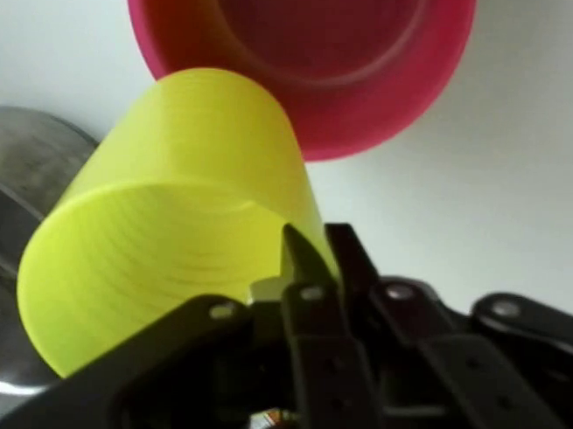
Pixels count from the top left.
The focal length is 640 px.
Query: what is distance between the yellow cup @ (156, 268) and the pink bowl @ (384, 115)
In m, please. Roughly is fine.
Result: 0.10 m
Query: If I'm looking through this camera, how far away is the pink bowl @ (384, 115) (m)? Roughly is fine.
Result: 0.25 m
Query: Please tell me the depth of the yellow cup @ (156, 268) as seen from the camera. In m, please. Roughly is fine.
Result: 0.20 m
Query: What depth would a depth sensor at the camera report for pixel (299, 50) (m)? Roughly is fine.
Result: 0.28 m
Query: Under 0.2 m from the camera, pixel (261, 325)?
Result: yep
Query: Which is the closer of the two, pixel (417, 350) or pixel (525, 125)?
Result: pixel (417, 350)
